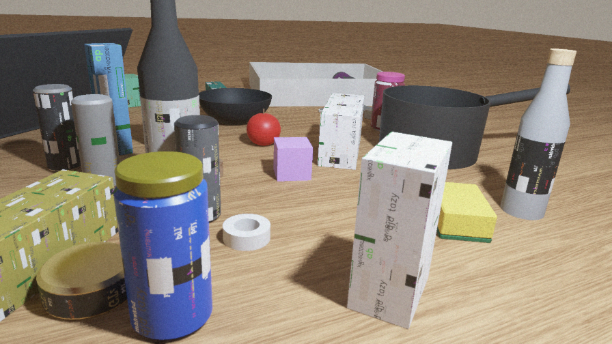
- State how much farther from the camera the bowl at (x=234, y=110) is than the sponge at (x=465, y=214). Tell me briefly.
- 39.9 cm.
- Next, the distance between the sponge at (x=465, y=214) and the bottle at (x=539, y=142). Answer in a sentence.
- The distance is about 15.1 cm.
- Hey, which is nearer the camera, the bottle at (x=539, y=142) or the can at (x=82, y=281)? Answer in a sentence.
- That would be the can.
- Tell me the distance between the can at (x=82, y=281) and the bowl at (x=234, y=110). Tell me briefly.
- Just about 59.9 cm.
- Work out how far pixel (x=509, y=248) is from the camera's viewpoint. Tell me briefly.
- Somewhere near 54.3 cm.
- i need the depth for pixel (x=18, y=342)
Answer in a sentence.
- Its depth is about 36.5 cm.
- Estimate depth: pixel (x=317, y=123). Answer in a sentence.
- That's 104.3 cm.
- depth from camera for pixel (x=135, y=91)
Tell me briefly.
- Roughly 109.9 cm from the viewpoint.
